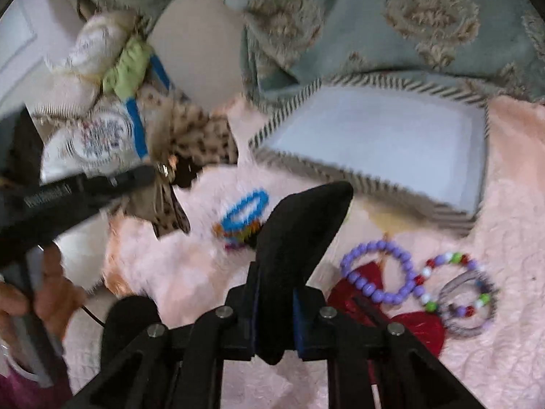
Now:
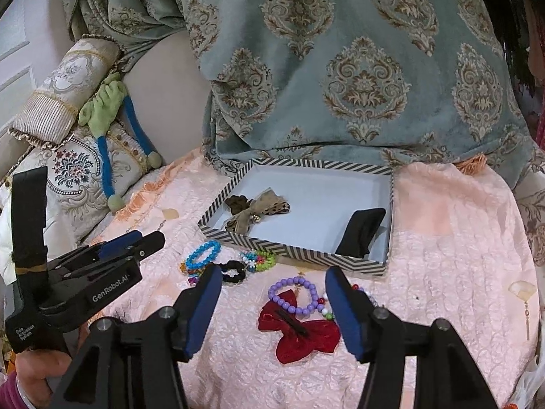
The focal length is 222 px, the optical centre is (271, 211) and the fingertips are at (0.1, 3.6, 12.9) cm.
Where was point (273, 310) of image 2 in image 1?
[349, 296]
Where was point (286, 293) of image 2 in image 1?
[367, 268]
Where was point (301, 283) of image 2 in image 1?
[388, 251]
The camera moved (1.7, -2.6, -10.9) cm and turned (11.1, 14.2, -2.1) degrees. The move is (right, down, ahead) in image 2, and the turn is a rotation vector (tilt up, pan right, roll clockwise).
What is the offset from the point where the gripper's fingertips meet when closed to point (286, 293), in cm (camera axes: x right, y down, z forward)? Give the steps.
In image 1: (367, 268)
Lens distortion: too large to triangulate
Estimated depth ≈ 28.5 cm
Right of the camera ≈ 2.0 cm
Down from the camera ≈ 11.1 cm
From the fingertips = (right, down, depth) - fingertips = (2.0, 11.1, 28.5) - (0.1, 3.6, 12.9) = (1.9, 7.5, 15.6) cm
If I closed now, would that point be between the fingertips? no
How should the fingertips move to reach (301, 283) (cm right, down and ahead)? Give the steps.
In image 1: (388, 251)
Lens distortion: too large to triangulate
Estimated depth ≈ 29.8 cm
Right of the camera ≈ 4.1 cm
Down from the camera ≈ 10.1 cm
From the fingertips = (right, down, depth) - fingertips = (4.1, 10.1, 29.8) - (0.1, 3.6, 12.9) = (4.0, 6.5, 16.9) cm
If I closed now, would that point be between the fingertips? no
